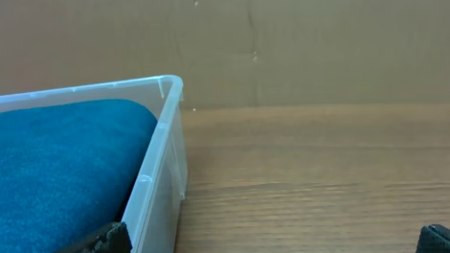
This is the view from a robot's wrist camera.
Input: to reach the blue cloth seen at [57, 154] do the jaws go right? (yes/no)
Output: no
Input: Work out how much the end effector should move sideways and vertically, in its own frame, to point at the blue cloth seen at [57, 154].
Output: left by 167 millimeters, then down by 47 millimeters
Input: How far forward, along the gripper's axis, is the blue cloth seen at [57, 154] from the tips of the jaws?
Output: 134 millimeters
